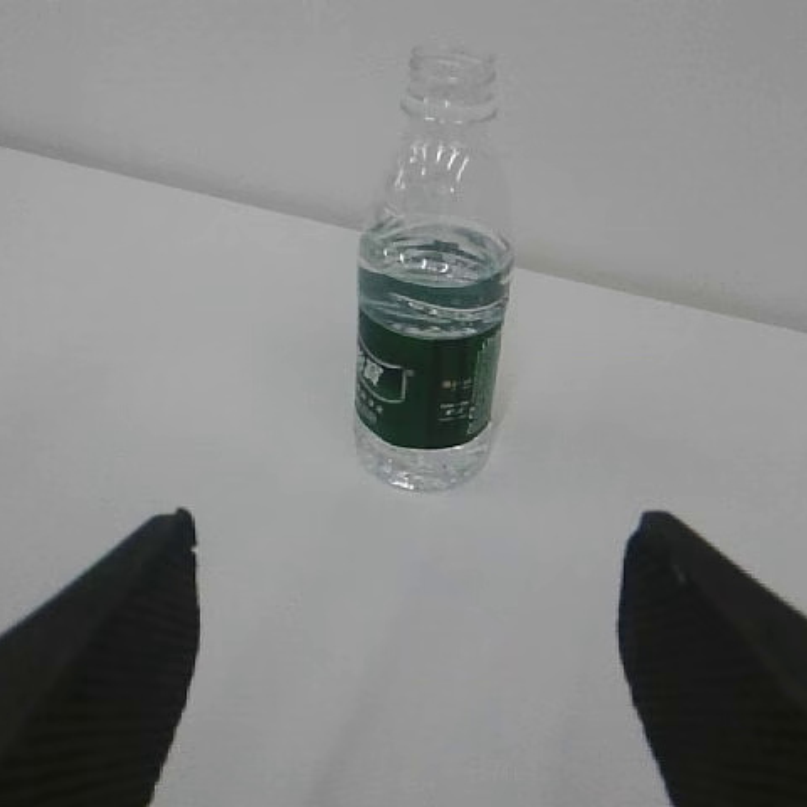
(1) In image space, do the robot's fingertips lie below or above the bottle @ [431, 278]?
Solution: In the image, the robot's fingertips are below the bottle @ [431, 278].
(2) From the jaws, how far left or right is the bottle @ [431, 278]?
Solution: 13 mm right, roughly.
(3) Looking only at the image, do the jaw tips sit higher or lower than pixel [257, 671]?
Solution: In the image, the jaw tips appear higher than pixel [257, 671].
